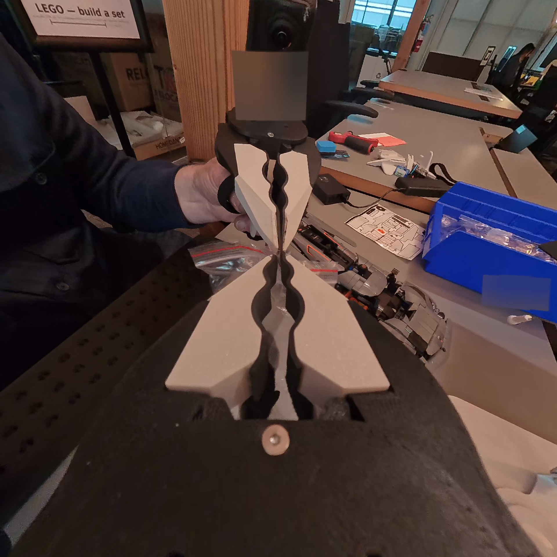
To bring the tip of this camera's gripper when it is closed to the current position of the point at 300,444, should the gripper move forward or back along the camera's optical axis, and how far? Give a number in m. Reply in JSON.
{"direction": "back", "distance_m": 0.103}

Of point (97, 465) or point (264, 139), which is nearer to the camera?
point (97, 465)

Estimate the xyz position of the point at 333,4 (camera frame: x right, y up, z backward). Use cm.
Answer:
(25.9, 128.6, -109.7)

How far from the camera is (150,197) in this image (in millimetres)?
318

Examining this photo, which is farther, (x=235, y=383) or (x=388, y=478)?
(x=235, y=383)

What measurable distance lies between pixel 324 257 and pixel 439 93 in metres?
1.660

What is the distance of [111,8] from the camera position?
0.511 metres

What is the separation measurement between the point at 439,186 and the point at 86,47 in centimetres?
87.7

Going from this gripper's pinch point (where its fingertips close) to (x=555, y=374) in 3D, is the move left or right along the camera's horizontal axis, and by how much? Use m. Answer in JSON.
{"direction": "right", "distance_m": 0.393}

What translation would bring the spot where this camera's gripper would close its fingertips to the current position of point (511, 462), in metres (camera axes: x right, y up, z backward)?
(0.250, -0.214, -0.099)

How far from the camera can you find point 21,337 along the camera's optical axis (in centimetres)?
26.6

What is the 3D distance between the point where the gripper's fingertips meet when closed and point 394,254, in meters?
0.398

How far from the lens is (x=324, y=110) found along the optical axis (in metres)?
1.141

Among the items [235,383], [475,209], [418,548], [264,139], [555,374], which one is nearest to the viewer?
[418,548]

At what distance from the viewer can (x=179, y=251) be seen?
1.249ft

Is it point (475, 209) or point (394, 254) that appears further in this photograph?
point (475, 209)

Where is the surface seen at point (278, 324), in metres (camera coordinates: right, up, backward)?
(0.000, -0.067, -0.337)

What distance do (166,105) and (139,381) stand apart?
3200 millimetres

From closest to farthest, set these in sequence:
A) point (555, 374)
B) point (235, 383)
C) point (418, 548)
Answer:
point (418, 548) → point (235, 383) → point (555, 374)

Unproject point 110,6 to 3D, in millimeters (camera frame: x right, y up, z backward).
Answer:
(-366, 593, -509)

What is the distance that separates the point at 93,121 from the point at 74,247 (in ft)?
8.330

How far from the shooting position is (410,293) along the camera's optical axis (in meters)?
0.335

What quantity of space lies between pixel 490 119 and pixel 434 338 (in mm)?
1742

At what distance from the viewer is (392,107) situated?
1.269 meters

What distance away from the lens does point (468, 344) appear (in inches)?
13.76

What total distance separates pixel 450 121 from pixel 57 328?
5.599 feet

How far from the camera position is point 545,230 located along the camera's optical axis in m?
0.470
